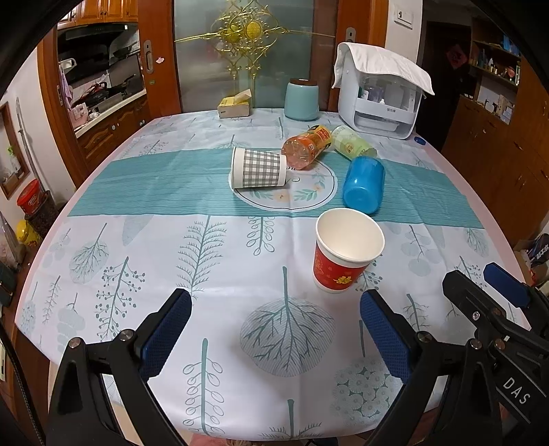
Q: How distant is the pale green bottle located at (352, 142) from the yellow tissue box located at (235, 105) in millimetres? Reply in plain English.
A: They're about 409 mm apart.
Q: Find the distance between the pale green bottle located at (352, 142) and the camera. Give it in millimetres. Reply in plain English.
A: I'd say 400 mm.
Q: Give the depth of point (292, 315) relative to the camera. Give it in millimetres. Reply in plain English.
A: 213 mm, roughly.
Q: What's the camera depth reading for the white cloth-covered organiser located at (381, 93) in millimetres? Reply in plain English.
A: It's roughly 473 mm from the lens.
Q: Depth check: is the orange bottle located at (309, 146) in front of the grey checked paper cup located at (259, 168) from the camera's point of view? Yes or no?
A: No
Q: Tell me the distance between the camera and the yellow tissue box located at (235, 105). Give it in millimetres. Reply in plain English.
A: It's roughly 586 mm from the lens.
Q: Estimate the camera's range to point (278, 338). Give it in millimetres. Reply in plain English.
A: Around 198 mm.
